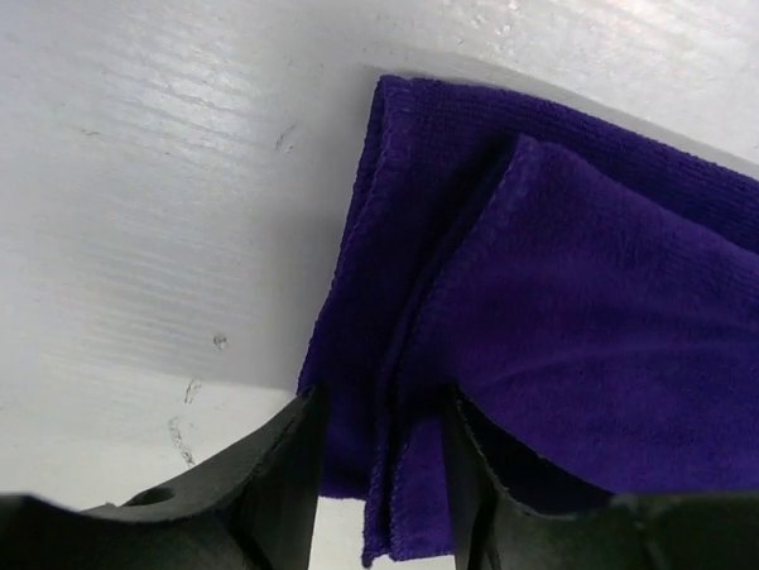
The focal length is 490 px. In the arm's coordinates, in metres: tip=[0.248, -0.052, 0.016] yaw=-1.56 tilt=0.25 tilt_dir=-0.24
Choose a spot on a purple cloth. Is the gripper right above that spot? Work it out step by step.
Purple cloth: pixel (604, 283)
Going straight down, the gripper lands at: (385, 388)
Offset right in the image ≈ 0.057 m
Offset up in the image ≈ 0.036 m
Image right, in the arm's axes = (cos(yaw), sin(yaw)) = (cos(-1.56), sin(-1.56)) = (0.011, -1.000)
Image up, in the arm's axes = (-sin(yaw), cos(yaw)) = (1.000, 0.011)
Move = offset right × image right + offset up × image up = 0.057 × (0.011, -1.000) + 0.036 × (1.000, 0.011) = (0.037, -0.057) m
Target = tip + move = (0.248, -0.052) + (0.037, -0.057) = (0.285, -0.109) m
Distance to move = √(0.037² + (-0.057)²) = 0.068 m
Lined up (within 0.02 m)? 0.068 ≥ 0.02, so no
